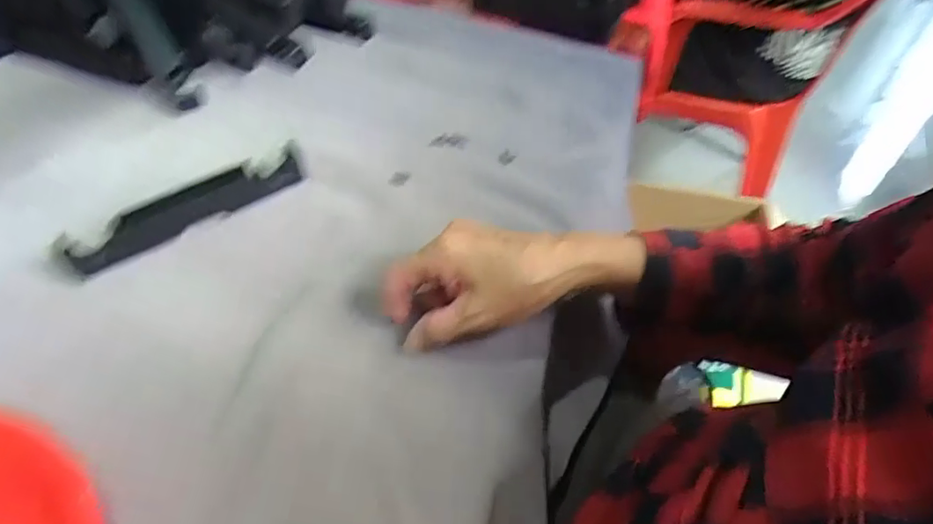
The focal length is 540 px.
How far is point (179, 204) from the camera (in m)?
0.431
